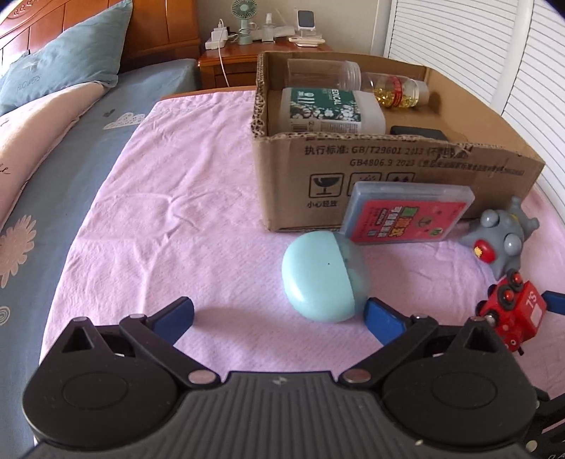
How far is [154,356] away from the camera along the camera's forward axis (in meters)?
0.067

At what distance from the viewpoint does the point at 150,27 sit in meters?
0.671

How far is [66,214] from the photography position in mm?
315

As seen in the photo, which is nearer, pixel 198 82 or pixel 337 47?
pixel 198 82

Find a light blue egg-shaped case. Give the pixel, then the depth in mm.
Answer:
[323,277], 136 mm

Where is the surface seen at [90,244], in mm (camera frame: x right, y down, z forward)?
(-158, 6, 180)

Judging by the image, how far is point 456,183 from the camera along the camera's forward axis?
15.3 centimetres

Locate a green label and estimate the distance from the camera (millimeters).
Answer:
[332, 111], 183 millimeters

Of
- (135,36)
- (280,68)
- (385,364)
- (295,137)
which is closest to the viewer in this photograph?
(385,364)

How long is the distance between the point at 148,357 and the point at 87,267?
152 millimetres

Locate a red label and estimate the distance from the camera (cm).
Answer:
(406, 215), 15.4 cm

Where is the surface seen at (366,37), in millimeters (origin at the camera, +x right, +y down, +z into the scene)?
(418, -957, 942)

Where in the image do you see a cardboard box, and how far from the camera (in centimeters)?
(406, 177), 14.9 centimeters

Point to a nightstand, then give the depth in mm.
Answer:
[240, 56], 693 mm

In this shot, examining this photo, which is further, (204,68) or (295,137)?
(204,68)

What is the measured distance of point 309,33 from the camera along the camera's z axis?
0.796 m

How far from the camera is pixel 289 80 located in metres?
0.281

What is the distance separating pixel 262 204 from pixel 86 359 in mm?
132

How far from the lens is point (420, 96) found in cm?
27.3

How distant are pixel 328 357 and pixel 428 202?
111 mm

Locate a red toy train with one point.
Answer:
(512, 314)

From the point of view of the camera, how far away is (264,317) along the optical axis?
0.151m

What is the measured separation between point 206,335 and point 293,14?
1.239m
